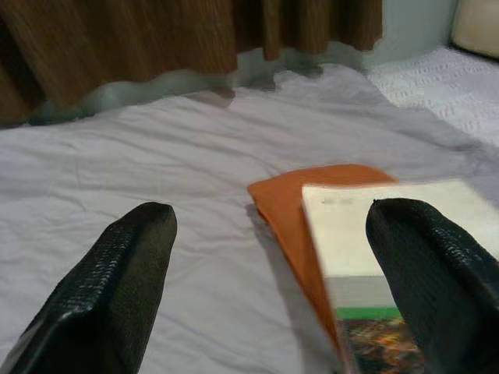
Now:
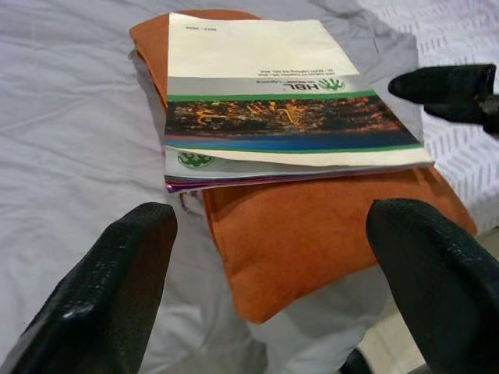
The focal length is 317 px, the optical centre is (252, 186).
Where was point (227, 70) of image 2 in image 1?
hidden
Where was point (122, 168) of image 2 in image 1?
[250, 349]
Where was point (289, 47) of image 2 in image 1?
hidden
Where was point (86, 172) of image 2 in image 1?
[213, 353]
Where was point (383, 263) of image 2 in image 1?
on the gripper
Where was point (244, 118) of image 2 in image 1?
hidden
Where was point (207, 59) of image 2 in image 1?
[356, 244]
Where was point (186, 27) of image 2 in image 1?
[322, 202]
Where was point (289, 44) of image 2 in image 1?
hidden
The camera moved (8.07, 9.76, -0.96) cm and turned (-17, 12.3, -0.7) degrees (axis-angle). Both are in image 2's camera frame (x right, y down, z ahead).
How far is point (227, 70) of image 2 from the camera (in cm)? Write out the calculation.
Match in image 1: hidden, so can't triangulate
Estimated depth: about 31.8 cm
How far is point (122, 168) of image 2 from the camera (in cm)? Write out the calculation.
Match in image 1: (250, 349)
Lens distortion: small
Without the rotation = (250, 349) rotated by (17, -12.3, 0.7) degrees = (183, 245)
Disparity in y = 245 - 168 = 77 px
Pixels from centre = 245 - 186 = 59 px
Depth = (focal length * move down - pixels from centre * move ahead) / disparity = (317 * 9.76 - 59 * (-0.96)) / 77 = (3093.92 - (-56.64)) / 77 = 3150.56 / 77 = 40.9 cm
